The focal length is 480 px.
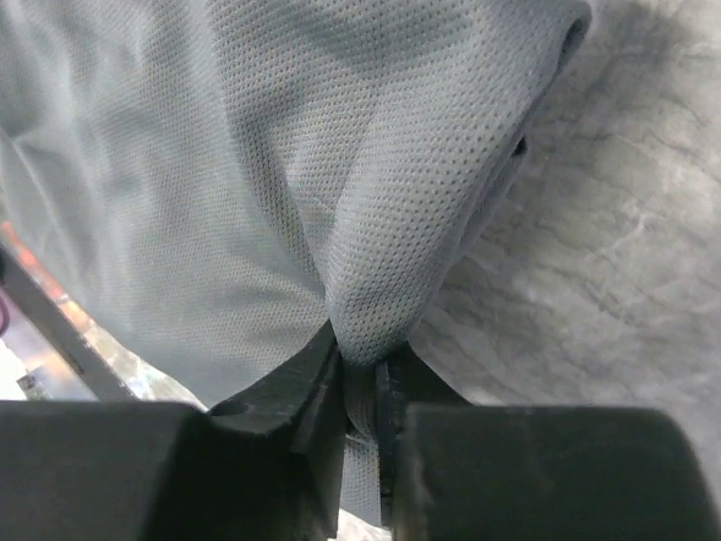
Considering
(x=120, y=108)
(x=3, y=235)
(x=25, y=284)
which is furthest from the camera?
(x=25, y=284)

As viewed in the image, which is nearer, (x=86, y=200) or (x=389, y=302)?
(x=389, y=302)

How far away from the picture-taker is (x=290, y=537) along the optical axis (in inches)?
2.75

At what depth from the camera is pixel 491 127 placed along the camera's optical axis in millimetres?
79

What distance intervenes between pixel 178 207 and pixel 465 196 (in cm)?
11.0

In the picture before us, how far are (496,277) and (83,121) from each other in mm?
150

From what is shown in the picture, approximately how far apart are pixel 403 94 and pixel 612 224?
48 mm

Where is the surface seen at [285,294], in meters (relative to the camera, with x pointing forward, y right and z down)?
(0.152, -0.023, 0.007)

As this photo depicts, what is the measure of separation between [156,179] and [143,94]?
0.027 m

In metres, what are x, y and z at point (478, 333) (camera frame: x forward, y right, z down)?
(0.129, 0.032, 0.017)

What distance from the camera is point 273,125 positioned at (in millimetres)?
113

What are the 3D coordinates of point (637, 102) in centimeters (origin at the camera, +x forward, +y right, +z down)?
(7.8, 4.7, -2.8)

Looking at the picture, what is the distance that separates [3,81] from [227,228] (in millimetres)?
117

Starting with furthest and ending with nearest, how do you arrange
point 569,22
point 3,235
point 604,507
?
point 3,235 > point 569,22 > point 604,507

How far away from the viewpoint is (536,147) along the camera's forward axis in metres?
0.093

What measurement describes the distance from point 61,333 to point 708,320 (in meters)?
0.559

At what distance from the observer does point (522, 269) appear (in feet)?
0.360

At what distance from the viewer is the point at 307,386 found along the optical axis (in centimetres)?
8.8

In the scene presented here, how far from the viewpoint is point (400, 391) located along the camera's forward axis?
3.33 inches

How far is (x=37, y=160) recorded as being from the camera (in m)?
0.201

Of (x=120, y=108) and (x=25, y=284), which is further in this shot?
(x=25, y=284)

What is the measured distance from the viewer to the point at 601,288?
9.9 cm

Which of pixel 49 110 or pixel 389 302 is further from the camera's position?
pixel 49 110
